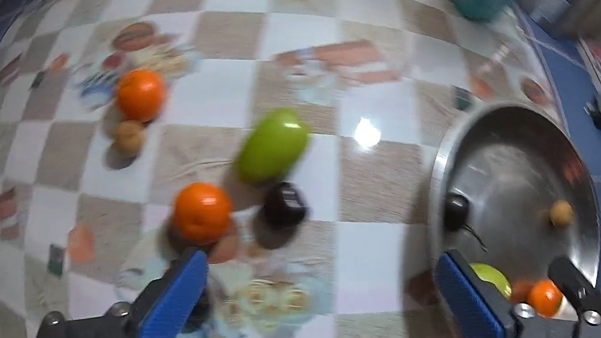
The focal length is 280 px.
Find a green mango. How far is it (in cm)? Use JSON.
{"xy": [277, 141], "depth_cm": 16.0}
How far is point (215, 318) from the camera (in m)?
0.152
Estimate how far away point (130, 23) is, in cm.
21.3
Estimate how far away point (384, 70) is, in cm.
22.7
